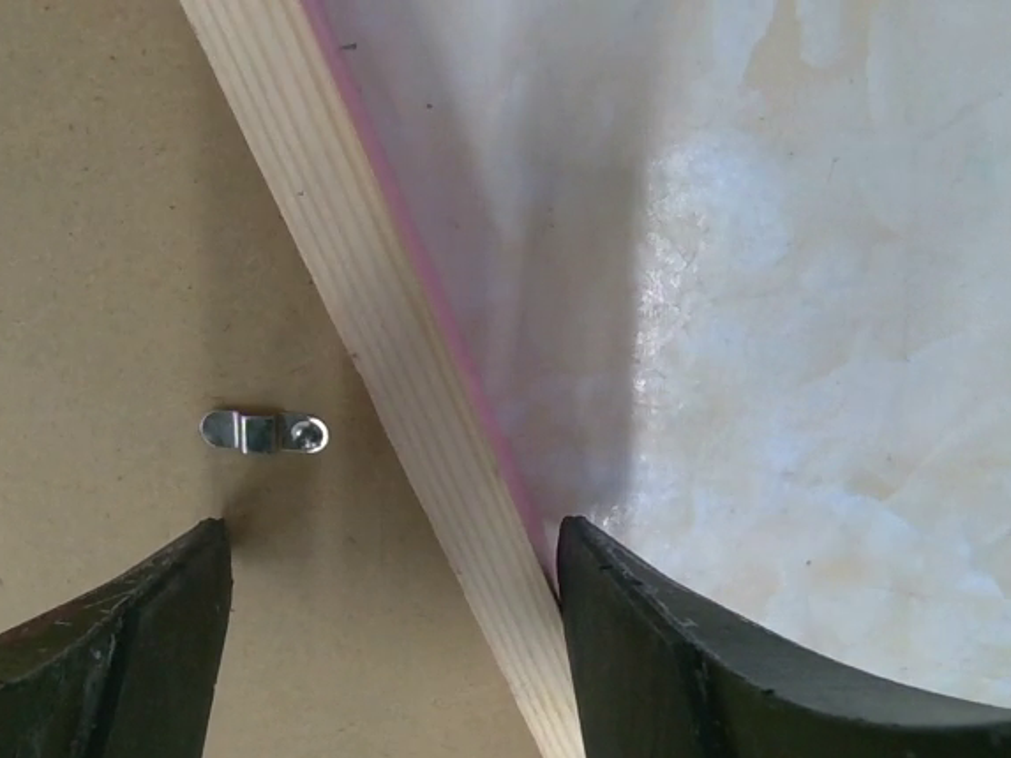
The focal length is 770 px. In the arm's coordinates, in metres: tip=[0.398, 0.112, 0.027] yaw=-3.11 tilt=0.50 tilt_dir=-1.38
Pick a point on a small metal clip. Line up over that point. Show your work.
Small metal clip: pixel (233, 431)
Going straight down, the gripper lands at: (396, 520)
Offset right in the image ≈ -0.031 m
Offset up in the image ≈ 0.019 m
Image right, in the arm's axes = (cos(yaw), sin(yaw)) = (cos(-3.11), sin(-3.11)) = (-1.000, -0.032)
Image up, in the arm's axes = (-sin(yaw), cos(yaw)) = (0.032, -1.000)
Move = offset right × image right + offset up × image up = -0.031 × (-1.000, -0.032) + 0.019 × (0.032, -1.000) = (0.032, -0.018) m
Goal = tip + move = (0.398, 0.112) + (0.032, -0.018) = (0.430, 0.094) m
Distance to move = √(0.032² + (-0.018)²) = 0.037 m
Already lined up (within 0.02 m)? 0.037 ≥ 0.02, so no
